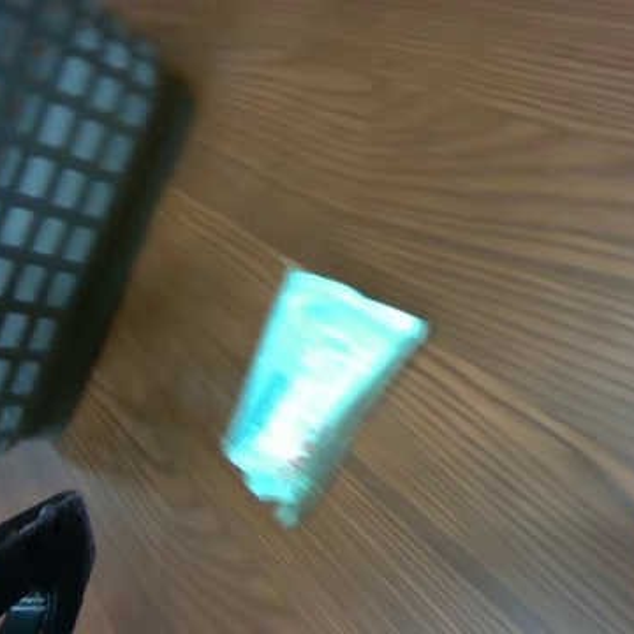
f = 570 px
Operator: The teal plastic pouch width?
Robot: The width of the teal plastic pouch is 6.6 cm.
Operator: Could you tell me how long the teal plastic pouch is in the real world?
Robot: The real-world length of the teal plastic pouch comes to approximately 11.0 cm.
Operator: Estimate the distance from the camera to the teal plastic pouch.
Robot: By my estimate, the teal plastic pouch is 29.3 cm from the camera.
